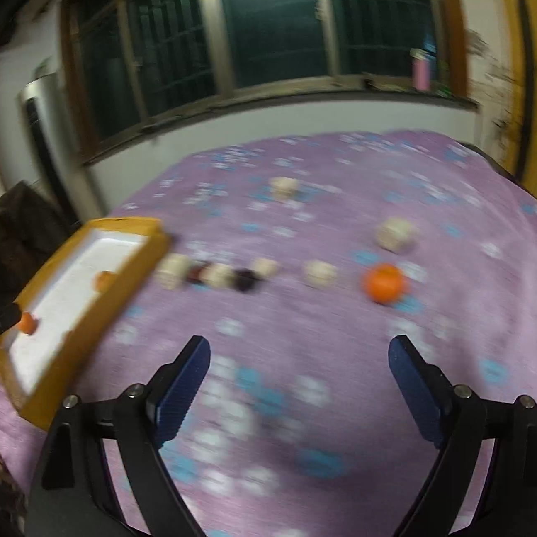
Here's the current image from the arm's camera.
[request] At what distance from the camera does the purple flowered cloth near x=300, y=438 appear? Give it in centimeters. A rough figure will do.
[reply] approximately 13cm
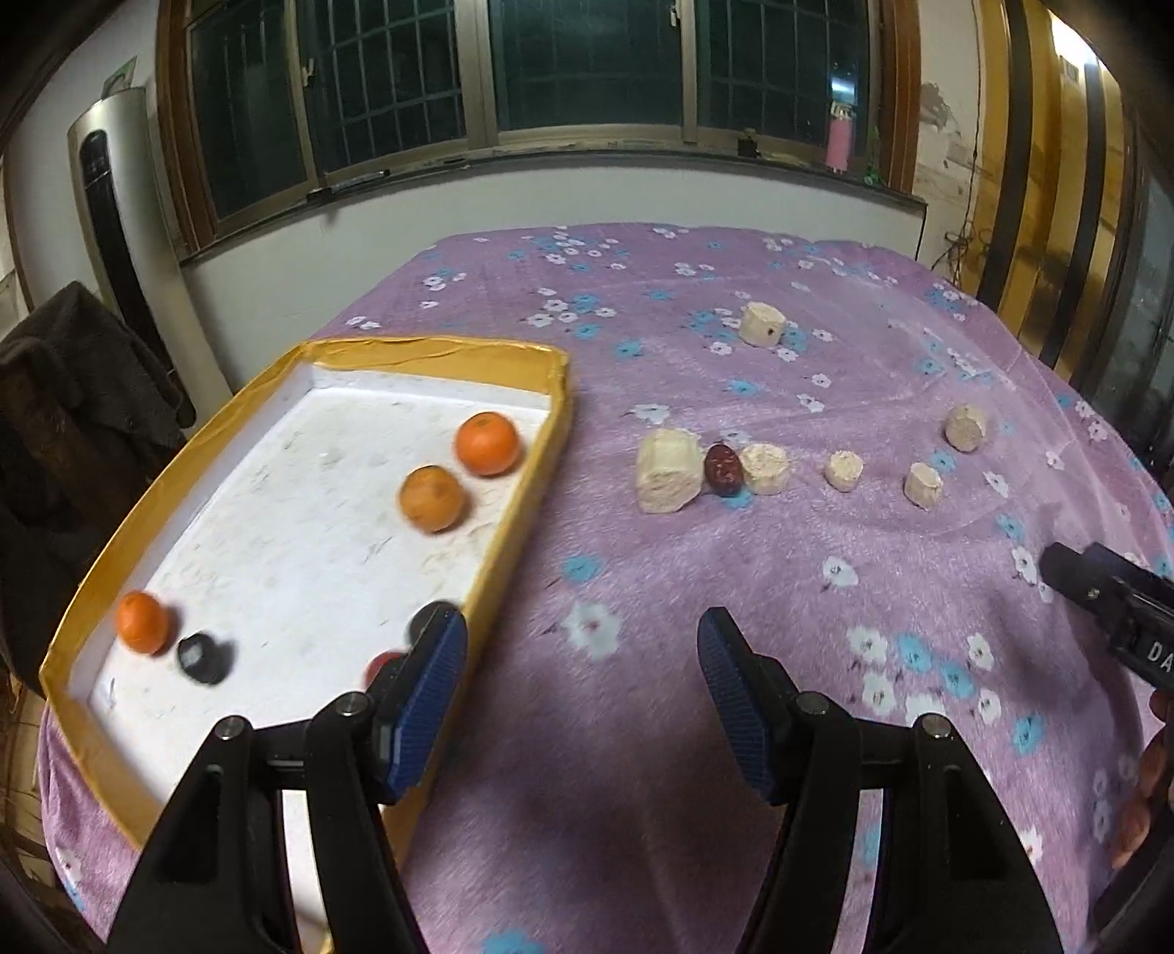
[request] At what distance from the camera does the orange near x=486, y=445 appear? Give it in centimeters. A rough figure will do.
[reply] approximately 22cm
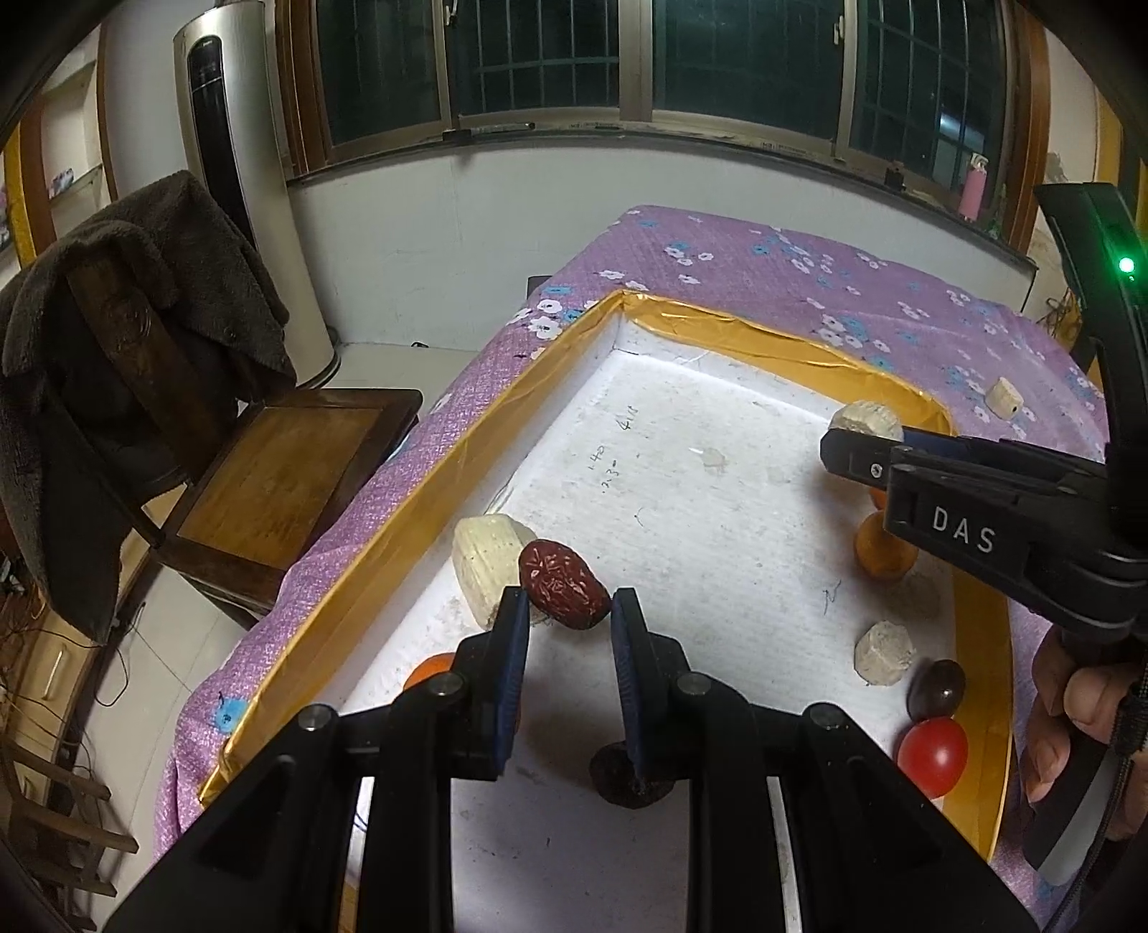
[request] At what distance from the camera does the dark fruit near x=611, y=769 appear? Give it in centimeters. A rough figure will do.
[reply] approximately 10cm
